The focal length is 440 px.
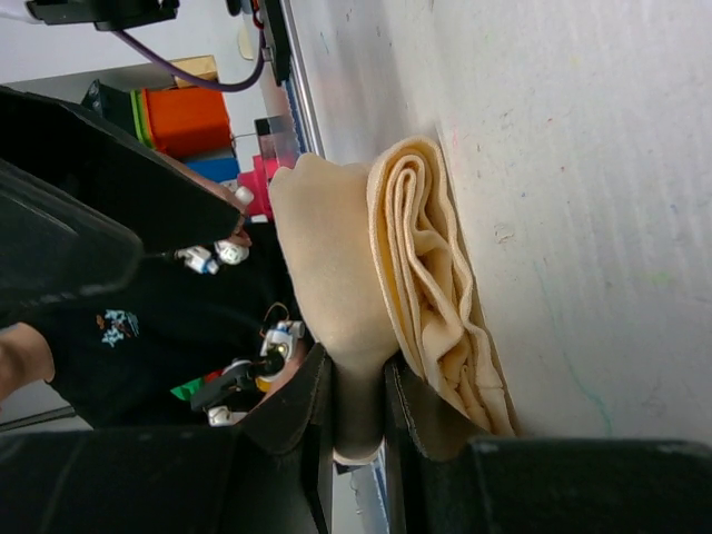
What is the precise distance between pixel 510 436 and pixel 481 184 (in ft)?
0.18

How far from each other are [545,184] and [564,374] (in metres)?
0.03

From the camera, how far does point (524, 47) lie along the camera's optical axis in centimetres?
6.4

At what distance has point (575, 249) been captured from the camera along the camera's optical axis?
64 mm

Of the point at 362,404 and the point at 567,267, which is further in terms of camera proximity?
the point at 362,404

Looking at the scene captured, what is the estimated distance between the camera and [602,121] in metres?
0.05

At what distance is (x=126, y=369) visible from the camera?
898mm

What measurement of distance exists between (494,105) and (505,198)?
1.6cm

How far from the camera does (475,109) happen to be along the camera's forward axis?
0.271 feet

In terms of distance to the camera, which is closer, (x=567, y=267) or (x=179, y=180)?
(x=567, y=267)

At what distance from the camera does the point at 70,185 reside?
165 mm

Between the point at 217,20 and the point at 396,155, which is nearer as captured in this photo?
the point at 396,155

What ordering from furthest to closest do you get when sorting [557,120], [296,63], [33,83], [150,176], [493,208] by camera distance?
1. [33,83]
2. [296,63]
3. [150,176]
4. [493,208]
5. [557,120]

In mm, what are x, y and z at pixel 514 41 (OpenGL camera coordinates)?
(23, 35, -66)

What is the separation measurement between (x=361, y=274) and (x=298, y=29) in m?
0.23

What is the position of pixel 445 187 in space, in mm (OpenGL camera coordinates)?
(19, 20, -103)

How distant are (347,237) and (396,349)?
0.110 ft

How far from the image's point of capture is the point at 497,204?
0.273 ft

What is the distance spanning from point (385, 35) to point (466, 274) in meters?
0.07

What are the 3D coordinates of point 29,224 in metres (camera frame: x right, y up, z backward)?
(-0.071, 0.011, -0.092)

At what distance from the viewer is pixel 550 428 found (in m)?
0.08

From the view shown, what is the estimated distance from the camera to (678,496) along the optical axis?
31 mm

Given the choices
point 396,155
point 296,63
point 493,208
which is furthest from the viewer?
point 296,63
